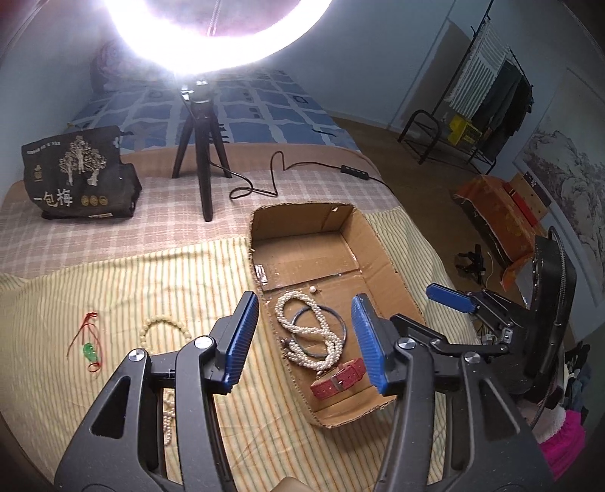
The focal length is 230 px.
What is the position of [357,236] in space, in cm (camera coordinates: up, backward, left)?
(0.4, -34.4, -8.1)

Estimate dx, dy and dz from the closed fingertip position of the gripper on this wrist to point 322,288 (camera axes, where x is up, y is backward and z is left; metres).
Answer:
(-0.031, -0.176, -0.026)

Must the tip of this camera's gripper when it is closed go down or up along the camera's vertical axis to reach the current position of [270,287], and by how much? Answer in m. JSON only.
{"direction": "down", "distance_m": 0.025}

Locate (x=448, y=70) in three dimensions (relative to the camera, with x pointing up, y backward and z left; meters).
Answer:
(1.553, -1.398, -1.337)

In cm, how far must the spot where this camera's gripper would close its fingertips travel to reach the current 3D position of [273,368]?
14.9

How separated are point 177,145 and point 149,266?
0.328m

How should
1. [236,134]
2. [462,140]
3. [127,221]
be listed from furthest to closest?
[462,140] → [236,134] → [127,221]

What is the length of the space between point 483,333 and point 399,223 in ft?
2.469

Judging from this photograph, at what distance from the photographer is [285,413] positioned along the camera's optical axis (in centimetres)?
19.9

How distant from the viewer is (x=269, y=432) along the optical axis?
0.593 feet

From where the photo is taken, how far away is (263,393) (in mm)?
207

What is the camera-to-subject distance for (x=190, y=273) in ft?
0.874

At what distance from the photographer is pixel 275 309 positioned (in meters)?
0.267

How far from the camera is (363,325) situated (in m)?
0.093

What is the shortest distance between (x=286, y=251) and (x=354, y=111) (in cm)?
178.2

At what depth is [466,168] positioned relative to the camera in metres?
2.156

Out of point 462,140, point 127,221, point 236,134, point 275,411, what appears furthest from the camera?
point 462,140

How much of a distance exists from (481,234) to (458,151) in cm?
143.2

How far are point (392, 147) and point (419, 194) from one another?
0.565 meters

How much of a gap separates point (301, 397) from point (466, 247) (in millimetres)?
1342

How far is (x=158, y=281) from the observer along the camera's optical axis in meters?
0.245

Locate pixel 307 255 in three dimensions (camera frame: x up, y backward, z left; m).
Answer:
(-0.023, -0.331, -0.006)

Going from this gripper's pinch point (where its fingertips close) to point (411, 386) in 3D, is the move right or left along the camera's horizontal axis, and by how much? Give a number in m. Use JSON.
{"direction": "right", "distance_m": 0.032}

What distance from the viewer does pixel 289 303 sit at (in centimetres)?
28.1

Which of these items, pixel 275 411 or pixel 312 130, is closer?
pixel 275 411

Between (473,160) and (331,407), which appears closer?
(331,407)
